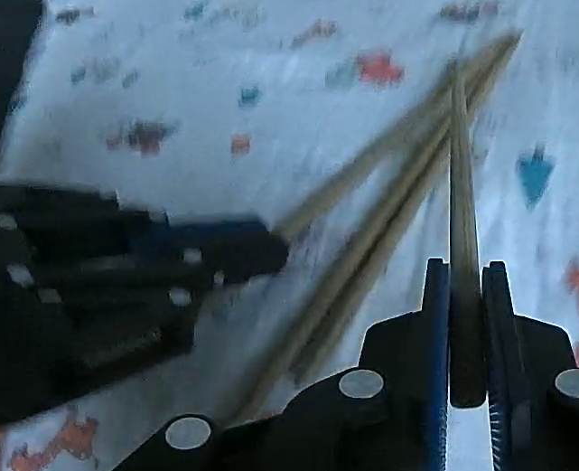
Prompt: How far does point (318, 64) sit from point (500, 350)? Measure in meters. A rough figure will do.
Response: 0.27 meters

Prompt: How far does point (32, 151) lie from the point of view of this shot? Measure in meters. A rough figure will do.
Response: 0.34 meters

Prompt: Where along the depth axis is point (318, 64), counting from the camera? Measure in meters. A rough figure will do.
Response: 0.32 meters

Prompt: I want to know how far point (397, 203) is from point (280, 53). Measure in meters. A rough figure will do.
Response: 0.16 meters

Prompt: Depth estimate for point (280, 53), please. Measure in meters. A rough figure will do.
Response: 0.34 meters

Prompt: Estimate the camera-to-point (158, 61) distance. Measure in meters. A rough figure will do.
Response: 0.38 meters

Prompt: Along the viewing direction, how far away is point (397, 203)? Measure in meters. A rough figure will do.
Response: 0.23 meters

